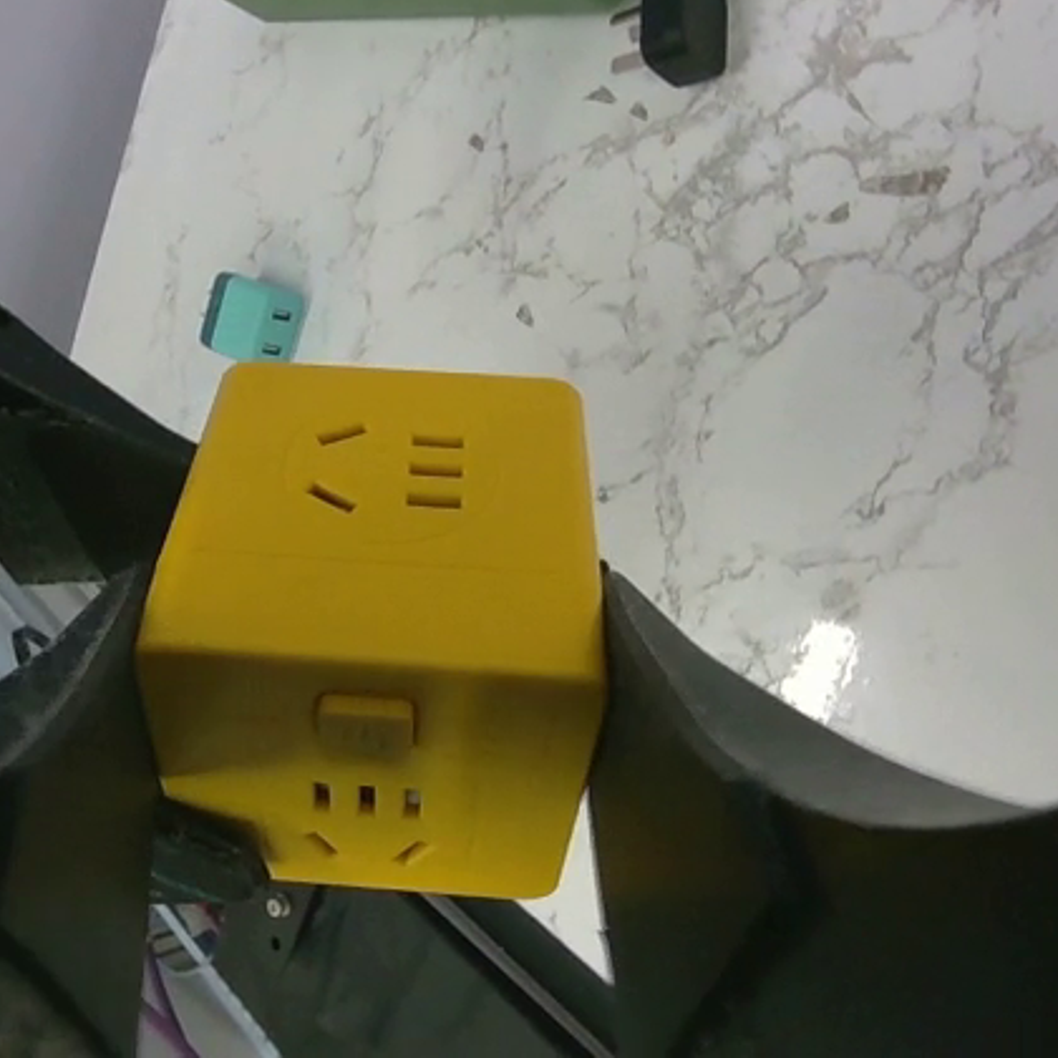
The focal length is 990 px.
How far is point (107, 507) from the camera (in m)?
0.19
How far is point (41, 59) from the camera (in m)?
0.63
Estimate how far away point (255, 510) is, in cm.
13.3
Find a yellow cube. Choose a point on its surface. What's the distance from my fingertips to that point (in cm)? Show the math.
Where the fingertips would meet: pixel (380, 593), depth ≈ 14.9 cm
Yellow cube: pixel (374, 656), depth ≈ 11.7 cm
Forward = object depth - fingertip depth = 11.7 - 14.9 = -3.2 cm
Right of the fingertips ≈ 0.0 cm
Down from the fingertips ≈ 0.3 cm
Straight-line distance = √(forward² + right² + down²) = √((-3.2)² + 0.0² + 0.3²) = 3.2 cm
